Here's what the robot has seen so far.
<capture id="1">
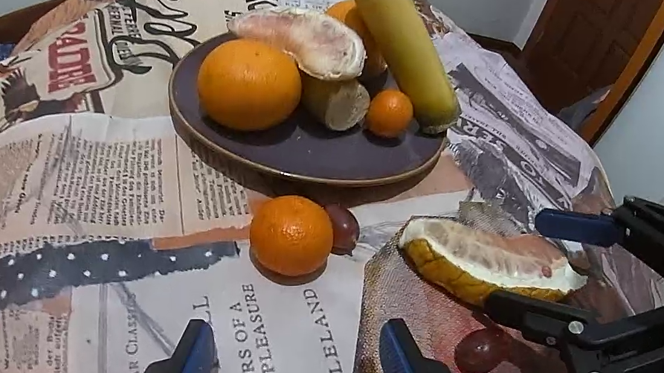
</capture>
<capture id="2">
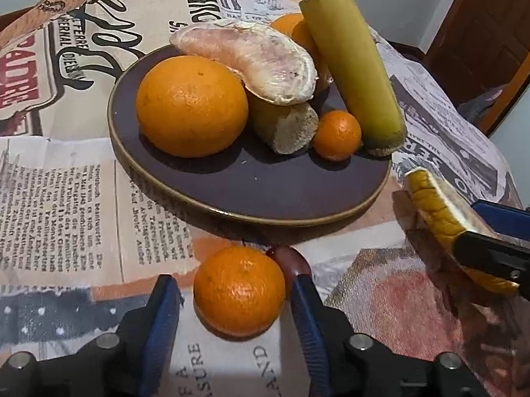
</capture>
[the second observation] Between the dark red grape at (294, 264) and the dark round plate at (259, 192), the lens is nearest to the dark red grape.
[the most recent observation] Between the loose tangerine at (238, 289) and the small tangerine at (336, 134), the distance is 118 millimeters.
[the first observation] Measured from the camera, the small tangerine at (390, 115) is 224 millimeters away.
